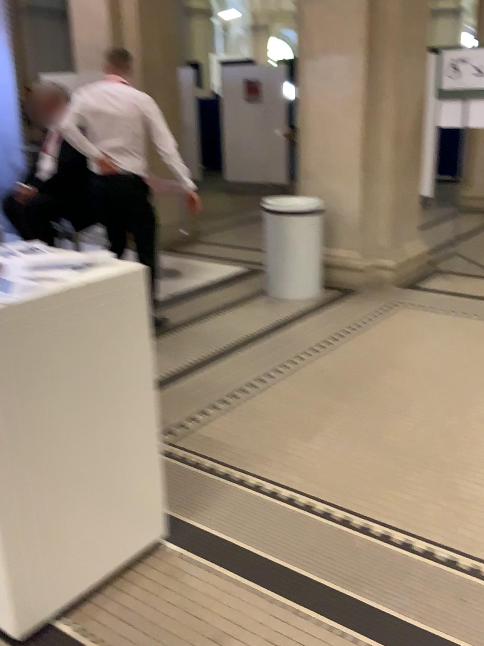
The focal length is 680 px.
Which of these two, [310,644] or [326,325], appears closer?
[310,644]

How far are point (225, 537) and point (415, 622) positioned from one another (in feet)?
2.35

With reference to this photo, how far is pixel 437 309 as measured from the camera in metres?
4.82

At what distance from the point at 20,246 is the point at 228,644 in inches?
52.8

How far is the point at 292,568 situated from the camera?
7.20ft

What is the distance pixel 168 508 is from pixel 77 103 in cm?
267

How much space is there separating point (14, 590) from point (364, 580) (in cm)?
105

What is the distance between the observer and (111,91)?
416cm

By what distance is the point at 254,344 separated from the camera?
422cm

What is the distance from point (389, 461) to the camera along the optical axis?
9.26ft

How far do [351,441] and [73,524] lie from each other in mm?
1381

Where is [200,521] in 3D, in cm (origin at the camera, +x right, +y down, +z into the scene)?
(-15, 73, 248)

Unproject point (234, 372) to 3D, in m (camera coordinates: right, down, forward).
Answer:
(-0.04, 0.28, 3.80)

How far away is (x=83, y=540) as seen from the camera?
2074mm

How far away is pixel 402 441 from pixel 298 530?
2.63 ft

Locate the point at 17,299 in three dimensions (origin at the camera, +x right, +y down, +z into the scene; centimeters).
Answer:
(-57, -6, 172)

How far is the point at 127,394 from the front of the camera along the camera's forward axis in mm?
2116

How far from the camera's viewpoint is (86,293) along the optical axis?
1.90 metres

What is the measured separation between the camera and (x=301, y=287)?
488 centimetres
